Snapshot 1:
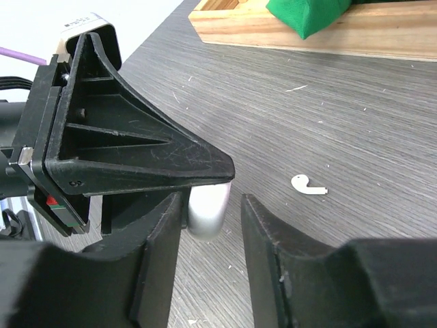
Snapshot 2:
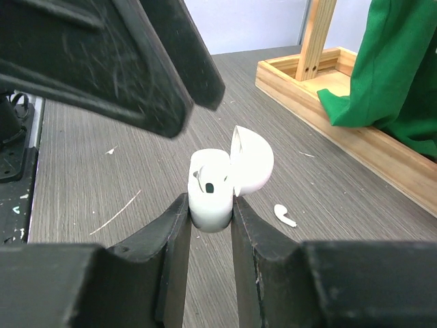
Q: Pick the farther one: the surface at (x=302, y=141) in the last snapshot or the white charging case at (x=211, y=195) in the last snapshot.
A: surface at (x=302, y=141) in the last snapshot
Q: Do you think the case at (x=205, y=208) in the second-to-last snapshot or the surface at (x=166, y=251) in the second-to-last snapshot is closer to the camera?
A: surface at (x=166, y=251) in the second-to-last snapshot
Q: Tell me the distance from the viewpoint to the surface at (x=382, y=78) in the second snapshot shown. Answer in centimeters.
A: 31
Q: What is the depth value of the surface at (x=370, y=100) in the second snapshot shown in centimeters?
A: 33
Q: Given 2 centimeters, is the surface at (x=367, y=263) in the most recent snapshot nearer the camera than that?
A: no
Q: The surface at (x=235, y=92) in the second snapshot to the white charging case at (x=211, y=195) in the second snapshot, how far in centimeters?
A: 46
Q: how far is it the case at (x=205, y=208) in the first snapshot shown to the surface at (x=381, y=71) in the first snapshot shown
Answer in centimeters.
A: 26
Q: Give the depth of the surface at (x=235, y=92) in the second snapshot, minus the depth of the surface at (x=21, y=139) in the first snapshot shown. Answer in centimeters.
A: 43
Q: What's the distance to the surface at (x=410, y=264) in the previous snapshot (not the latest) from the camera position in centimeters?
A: 3
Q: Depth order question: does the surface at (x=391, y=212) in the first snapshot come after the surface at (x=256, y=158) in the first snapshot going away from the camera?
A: no
